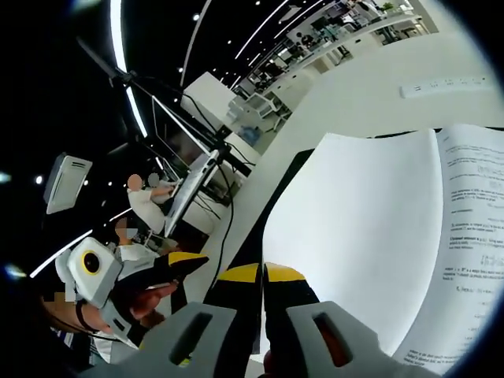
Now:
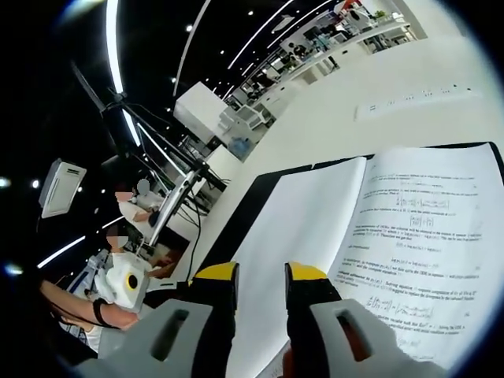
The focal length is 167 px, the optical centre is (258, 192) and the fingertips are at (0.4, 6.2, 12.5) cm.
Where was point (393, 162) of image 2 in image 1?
[464, 135]
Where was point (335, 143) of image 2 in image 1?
[385, 118]
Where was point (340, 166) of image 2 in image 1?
[407, 136]
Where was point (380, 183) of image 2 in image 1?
[461, 152]
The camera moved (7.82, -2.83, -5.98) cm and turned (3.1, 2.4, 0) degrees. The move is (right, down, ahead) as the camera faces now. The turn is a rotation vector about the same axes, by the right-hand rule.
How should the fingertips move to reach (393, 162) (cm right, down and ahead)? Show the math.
In image 1: (464, 135)
Lens distortion: too large to triangulate
Depth by eye ≈ 13.5 cm
Right of the camera ≈ 14.7 cm
Down from the camera ≈ -3.3 cm
From the fingertips = (right, down, depth) - fingertips = (14.7, -3.3, 13.5) - (0.4, 6.2, 12.5) = (14.3, -9.5, 1.0) cm
If I closed now, would that point be between the fingertips? no
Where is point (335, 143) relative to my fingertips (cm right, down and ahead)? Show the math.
In image 1: (385, 118)
Lens distortion: too large to triangulate
Depth by eye ≈ 26.8 cm
Right of the camera ≈ 13.8 cm
Down from the camera ≈ -8.8 cm
From the fingertips = (right, down, depth) - fingertips = (13.8, -8.8, 26.8) - (0.4, 6.2, 12.5) = (13.4, -15.0, 14.3) cm
If I closed now, would that point be between the fingertips? no
